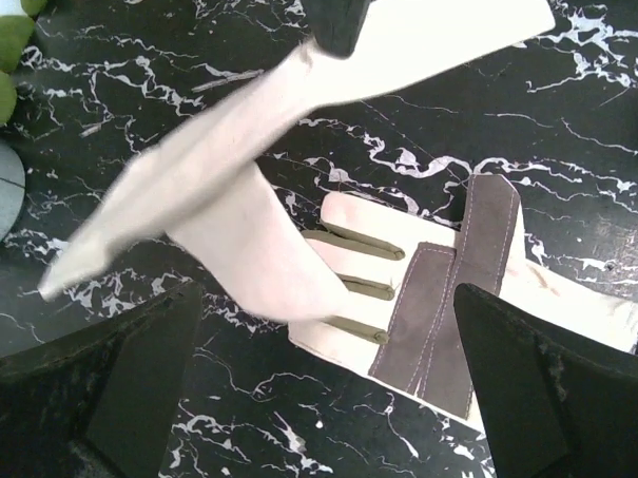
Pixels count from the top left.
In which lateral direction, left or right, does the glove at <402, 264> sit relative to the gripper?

right

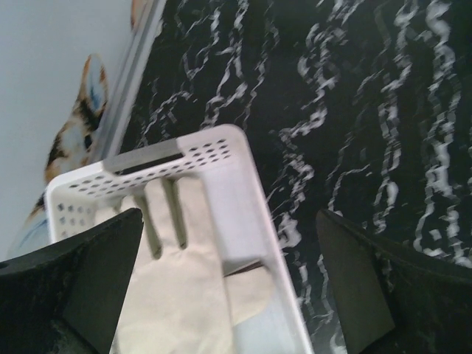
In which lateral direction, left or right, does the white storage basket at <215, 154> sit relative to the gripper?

left

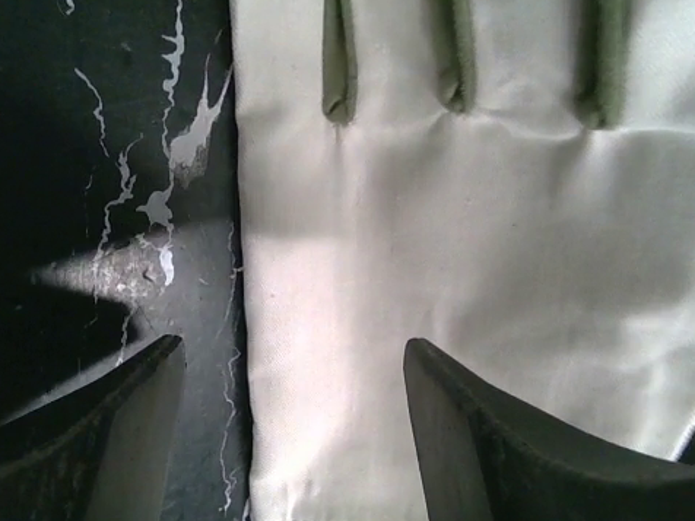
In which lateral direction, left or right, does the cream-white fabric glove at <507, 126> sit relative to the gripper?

right

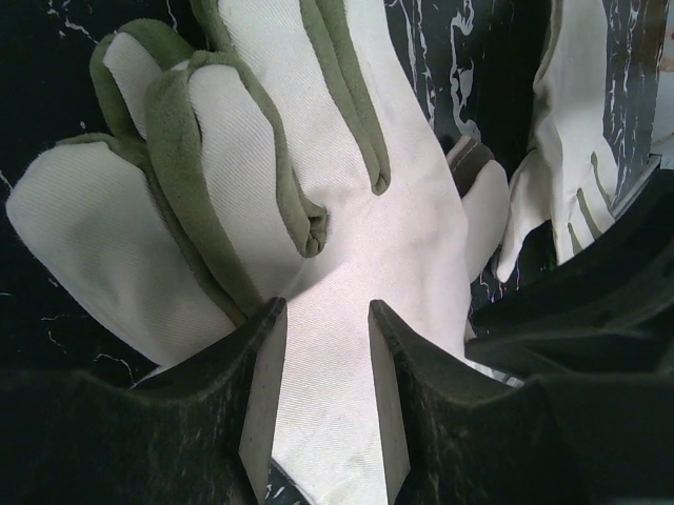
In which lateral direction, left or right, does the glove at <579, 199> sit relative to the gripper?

right

